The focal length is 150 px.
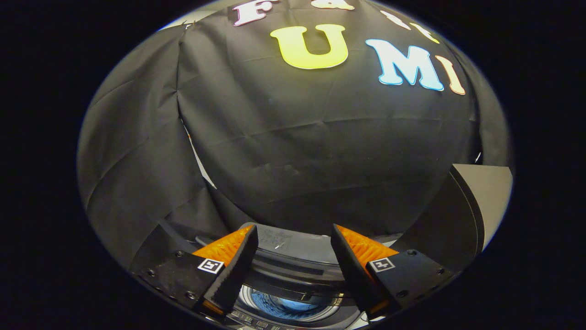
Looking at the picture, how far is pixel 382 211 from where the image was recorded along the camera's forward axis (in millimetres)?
814

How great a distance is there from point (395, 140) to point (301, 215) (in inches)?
27.69

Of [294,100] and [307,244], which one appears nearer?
[307,244]

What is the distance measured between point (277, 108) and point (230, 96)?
0.715ft

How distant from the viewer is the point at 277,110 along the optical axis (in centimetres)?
58.5

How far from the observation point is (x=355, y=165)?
69.0cm

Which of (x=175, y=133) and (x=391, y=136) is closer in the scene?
(x=175, y=133)

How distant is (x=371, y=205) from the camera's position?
80.1cm

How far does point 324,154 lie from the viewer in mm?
680

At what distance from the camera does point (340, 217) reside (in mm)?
875

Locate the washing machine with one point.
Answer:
(293, 266)

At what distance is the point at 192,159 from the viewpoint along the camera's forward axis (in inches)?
21.65

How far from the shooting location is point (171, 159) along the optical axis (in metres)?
0.473

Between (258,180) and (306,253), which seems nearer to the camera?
(306,253)

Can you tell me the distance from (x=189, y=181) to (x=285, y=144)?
48.4 centimetres

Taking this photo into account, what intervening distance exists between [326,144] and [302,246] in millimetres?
500

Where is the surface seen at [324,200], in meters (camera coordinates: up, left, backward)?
(-0.183, -0.151, -0.810)

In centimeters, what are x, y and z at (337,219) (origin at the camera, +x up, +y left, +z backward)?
(-35.3, -25.4, -88.6)
